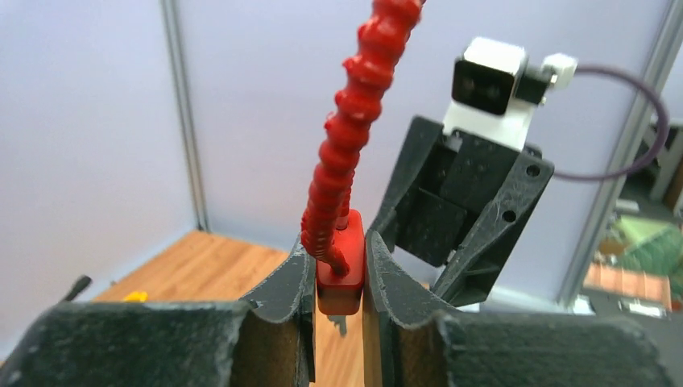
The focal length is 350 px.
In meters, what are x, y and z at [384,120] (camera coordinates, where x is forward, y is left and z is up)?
(0.793, -0.083, 0.174)

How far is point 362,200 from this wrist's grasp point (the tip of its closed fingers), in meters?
0.746

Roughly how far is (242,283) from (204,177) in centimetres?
37.0

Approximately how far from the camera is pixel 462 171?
0.242 m

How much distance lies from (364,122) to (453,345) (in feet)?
0.138

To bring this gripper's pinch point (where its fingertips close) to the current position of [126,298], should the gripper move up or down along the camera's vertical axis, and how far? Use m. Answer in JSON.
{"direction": "down", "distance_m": 0.211}

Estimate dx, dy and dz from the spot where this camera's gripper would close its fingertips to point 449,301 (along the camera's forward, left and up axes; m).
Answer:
(0.052, -0.060, -0.043)

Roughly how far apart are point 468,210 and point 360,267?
148 mm

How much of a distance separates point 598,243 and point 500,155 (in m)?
0.666

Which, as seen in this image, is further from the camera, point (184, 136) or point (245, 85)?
point (184, 136)

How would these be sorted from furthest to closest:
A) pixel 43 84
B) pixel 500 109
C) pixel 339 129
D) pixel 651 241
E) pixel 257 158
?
pixel 651 241 > pixel 257 158 > pixel 43 84 > pixel 500 109 > pixel 339 129

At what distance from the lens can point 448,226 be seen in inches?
9.83

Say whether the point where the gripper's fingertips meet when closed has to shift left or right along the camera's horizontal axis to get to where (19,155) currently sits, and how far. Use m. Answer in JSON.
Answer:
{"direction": "left", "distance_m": 0.584}

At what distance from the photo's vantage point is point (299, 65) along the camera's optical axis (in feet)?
2.641

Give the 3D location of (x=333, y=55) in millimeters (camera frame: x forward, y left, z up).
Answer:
(770, 31, 314)

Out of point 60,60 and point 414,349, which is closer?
point 414,349

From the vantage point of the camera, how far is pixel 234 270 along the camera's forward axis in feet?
2.895

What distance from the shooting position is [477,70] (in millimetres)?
222

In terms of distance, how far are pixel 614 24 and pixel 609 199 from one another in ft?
1.054

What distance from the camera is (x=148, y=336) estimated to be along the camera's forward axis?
3.3 cm

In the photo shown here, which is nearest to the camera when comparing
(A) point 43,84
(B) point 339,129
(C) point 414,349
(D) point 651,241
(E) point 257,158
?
(C) point 414,349

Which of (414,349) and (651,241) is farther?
(651,241)

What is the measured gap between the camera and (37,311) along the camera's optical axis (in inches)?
26.85

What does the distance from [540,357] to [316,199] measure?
0.173 ft

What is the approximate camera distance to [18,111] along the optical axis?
0.601 meters

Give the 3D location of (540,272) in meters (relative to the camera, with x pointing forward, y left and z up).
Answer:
(0.810, -0.452, -0.176)

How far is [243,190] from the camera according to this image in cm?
100.4
